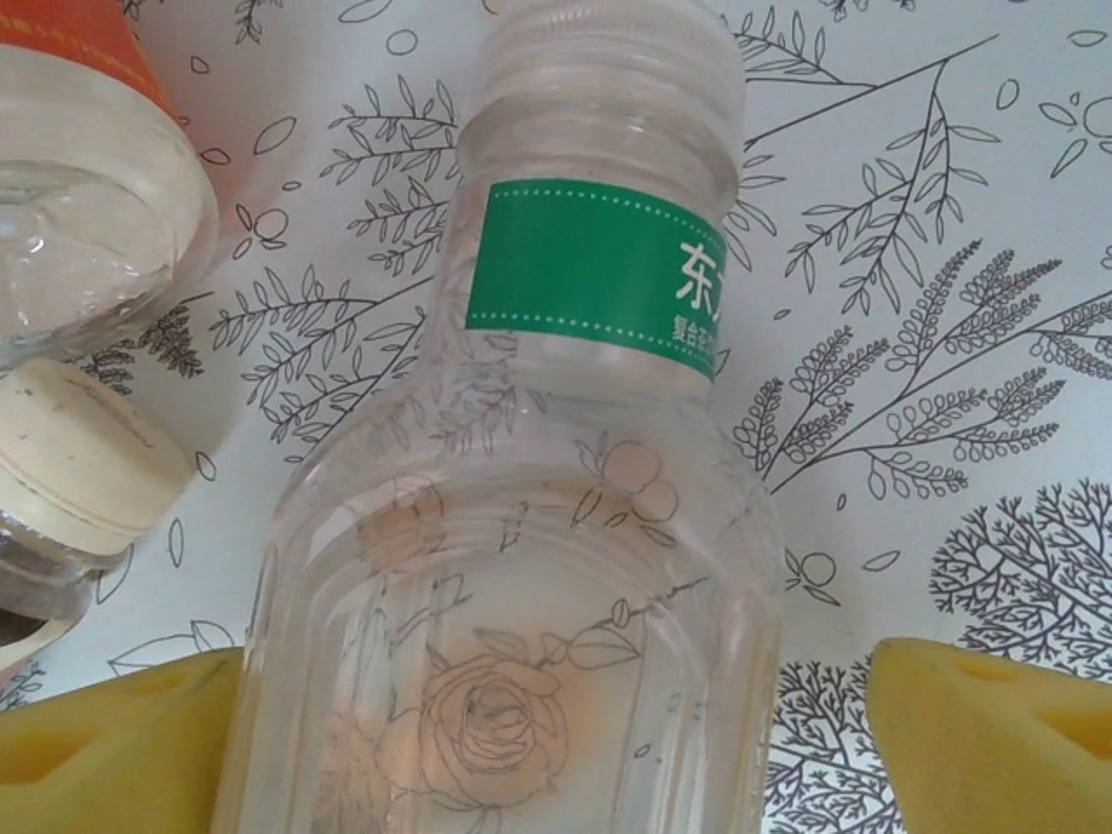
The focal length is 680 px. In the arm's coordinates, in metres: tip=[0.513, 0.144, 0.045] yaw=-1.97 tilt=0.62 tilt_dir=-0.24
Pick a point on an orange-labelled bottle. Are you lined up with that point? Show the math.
Orange-labelled bottle: pixel (87, 157)
Going straight down, the gripper lands at: (584, 644)
Gap right in the picture ≈ -0.064 m
Gap up in the picture ≈ 0.072 m
Picture right, in the arm's axes = (cos(yaw), sin(yaw)) = (cos(-1.97), sin(-1.97)) = (-0.389, -0.921)
Picture up, in the arm's axes = (-sin(yaw), cos(yaw)) = (0.921, -0.389)
Move = gap right × picture right + gap up × picture up = -0.064 × (-0.389, -0.921) + 0.072 × (0.921, -0.389) = (0.091, 0.031) m
New position = tip + move = (0.513, 0.144) + (0.091, 0.031) = (0.604, 0.175) m
Distance to move = √(0.091² + 0.031²) = 0.096 m
Lined up (within 0.02 m)? 0.096 ≥ 0.02, so no
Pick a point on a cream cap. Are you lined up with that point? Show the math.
Cream cap: pixel (79, 461)
Going straight down, the gripper lands at: (584, 644)
Gap right in the picture ≈ -0.074 m
Gap up in the picture ≈ 0.031 m
Picture right, in the arm's axes = (cos(yaw), sin(yaw)) = (cos(-1.97), sin(-1.97)) = (-0.389, -0.921)
Picture up, in the arm's axes = (-sin(yaw), cos(yaw)) = (0.921, -0.389)
Move = gap right × picture right + gap up × picture up = -0.074 × (-0.389, -0.921) + 0.031 × (0.921, -0.389) = (0.057, 0.056) m
New position = tip + move = (0.513, 0.144) + (0.057, 0.056) = (0.570, 0.200) m
Distance to move = √(0.057² + 0.056²) = 0.080 m
Lined up (within 0.02 m)? 0.080 ≥ 0.02, so no
